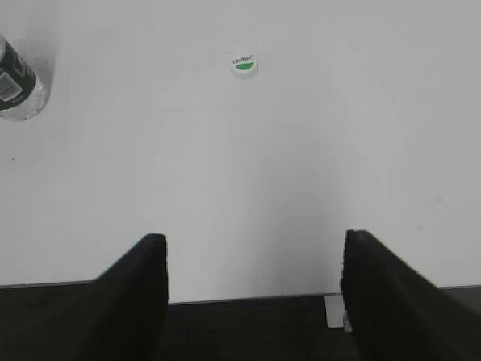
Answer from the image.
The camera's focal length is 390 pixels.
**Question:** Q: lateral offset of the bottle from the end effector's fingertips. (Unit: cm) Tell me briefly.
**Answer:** My estimate is 23.9 centimetres left.

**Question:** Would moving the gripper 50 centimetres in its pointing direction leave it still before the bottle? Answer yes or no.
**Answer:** No

